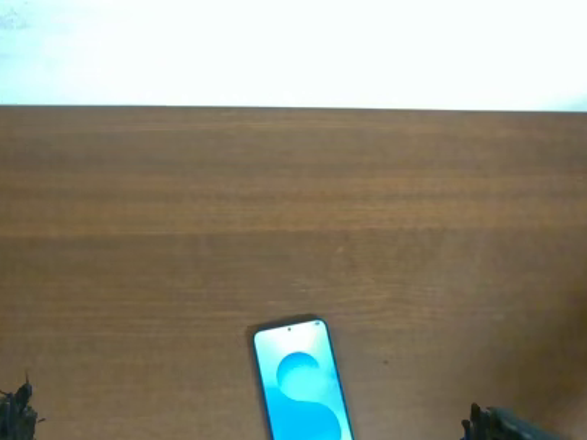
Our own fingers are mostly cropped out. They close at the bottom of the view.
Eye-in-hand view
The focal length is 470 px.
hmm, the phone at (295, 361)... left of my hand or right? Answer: Right
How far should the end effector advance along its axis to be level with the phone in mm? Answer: 296 millimetres
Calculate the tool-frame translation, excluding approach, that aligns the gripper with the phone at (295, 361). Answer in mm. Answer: Right 35 millimetres, then down 215 millimetres
